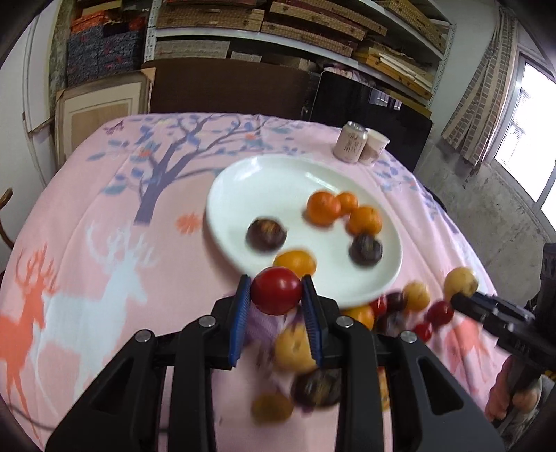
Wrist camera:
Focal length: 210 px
[request] What's the minimum gripper opening that fits around the big orange at x=323, y=206? Round it. Say it as you would aloud.
[reply] Five centimetres.
[request] How far back from the lens is the white plate at x=263, y=185? Round it. Say it as you would aloud.
[reply] Thirty-one centimetres.
[request] What is the distance between the big orange at x=323, y=206 and the white plate at x=263, y=185, measured point to point? Round it. Say it as you would aloud.
[reply] Ten centimetres.
[request] How far into the scene is the pink deer-print cloth at x=114, y=255, counting from the camera? Round it. Say it as you would aloud.
[reply] Eighteen centimetres.
